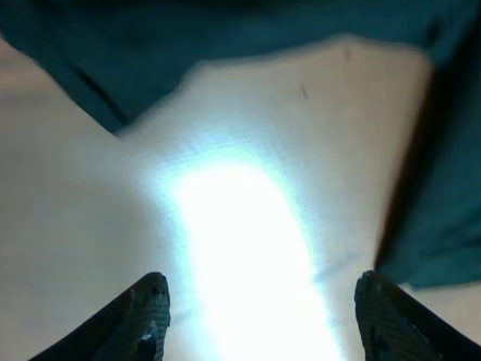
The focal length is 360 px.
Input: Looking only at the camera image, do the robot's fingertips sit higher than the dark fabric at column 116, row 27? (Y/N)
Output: N.
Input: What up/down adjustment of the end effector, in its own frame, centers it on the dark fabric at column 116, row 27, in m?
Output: 0.055 metres up.
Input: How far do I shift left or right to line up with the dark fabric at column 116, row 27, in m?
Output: 0.081 metres left.
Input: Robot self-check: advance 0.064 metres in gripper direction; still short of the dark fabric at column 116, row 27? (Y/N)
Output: Y.
